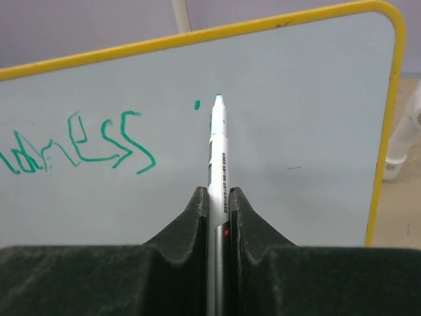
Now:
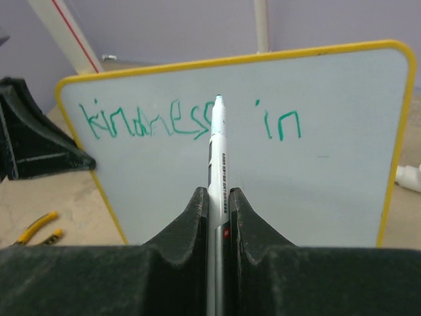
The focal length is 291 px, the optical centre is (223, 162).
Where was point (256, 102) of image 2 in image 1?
[196, 103]
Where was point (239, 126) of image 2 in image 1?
[177, 140]
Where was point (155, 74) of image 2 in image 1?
[31, 77]
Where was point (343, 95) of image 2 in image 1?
[315, 79]
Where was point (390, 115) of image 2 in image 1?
[375, 99]
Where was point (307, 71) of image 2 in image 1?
[263, 50]
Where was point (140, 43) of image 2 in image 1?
[35, 47]
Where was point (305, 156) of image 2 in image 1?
[271, 167]
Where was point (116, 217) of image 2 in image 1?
hidden
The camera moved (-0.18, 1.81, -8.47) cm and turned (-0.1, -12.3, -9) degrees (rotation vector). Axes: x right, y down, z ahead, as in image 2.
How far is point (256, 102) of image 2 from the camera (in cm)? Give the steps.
Same point in image 1: (196, 103)
Lens distortion: small
With the camera's turn undone = (196, 103) rotated by (0.1, 12.3, 9) degrees = (268, 103)
Parallax in x = 268 - 256 = 12 px
Pixels from centre = 268 - 223 = 45 px
Depth = (focal length · move right - pixels from centre · move ahead) / parallax = (291 · (-0.18) - 45 · (-8.47)) / 12 = (-52.38 - (-381.15)) / 12 = 328.77 / 12 = 27.4 cm
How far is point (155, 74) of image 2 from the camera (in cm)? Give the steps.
Same point in image 1: (31, 77)
Lens distortion: small
With the camera's turn undone = (31, 77) rotated by (0.1, 12.3, 9) degrees = (124, 64)
Parallax in x = 124 - 155 = -31 px
Pixels from centre = 124 - 223 = -99 px
Depth = (focal length · move right - pixels from centre · move ahead) / parallax = (291 · (-0.18) - (-99) · (-8.47)) / (-31) = (-52.38 - 838.53) / (-31) = -890.91 / (-31) = 28.7 cm
